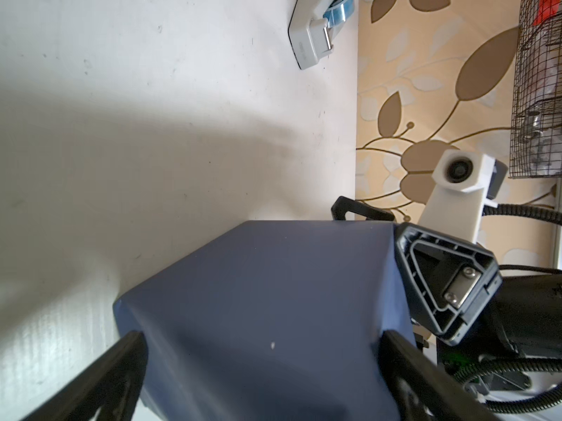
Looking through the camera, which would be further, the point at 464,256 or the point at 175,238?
the point at 464,256

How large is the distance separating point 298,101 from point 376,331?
290mm

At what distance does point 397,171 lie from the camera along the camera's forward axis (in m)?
0.68

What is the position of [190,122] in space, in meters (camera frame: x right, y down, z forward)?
(-0.065, -0.058, 0.161)

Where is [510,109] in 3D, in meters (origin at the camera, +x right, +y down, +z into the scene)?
(0.507, -0.210, 0.561)

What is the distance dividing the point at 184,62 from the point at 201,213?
0.10m

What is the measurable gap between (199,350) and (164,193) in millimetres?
92

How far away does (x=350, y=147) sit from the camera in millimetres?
596

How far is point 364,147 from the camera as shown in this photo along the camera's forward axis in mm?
711

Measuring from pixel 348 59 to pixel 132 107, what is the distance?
564mm

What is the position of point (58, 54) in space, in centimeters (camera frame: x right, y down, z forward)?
(-9.9, -6.5, 9.7)

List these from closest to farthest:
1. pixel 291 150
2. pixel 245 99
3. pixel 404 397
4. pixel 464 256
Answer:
pixel 404 397
pixel 464 256
pixel 245 99
pixel 291 150

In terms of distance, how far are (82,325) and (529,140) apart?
677 millimetres

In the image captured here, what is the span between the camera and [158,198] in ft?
0.47

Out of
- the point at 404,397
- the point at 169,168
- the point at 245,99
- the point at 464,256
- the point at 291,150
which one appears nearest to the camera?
the point at 404,397

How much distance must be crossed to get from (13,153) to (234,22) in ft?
0.60

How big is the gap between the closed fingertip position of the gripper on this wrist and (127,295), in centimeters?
8.4

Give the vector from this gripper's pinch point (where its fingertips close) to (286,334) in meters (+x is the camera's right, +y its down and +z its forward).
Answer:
(0.010, -0.003, 0.004)

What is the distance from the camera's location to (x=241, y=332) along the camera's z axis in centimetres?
10.0

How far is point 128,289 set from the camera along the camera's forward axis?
0.426ft

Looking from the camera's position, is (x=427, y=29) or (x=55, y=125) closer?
(x=55, y=125)

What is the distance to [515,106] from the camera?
0.53 m

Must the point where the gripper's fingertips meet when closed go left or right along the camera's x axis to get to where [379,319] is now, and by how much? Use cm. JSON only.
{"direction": "right", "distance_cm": 5.0}

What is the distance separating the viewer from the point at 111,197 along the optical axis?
0.392ft

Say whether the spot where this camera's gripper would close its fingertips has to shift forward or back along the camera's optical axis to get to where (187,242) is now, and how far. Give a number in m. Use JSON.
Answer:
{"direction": "forward", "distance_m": 0.071}

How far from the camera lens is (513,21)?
547 millimetres
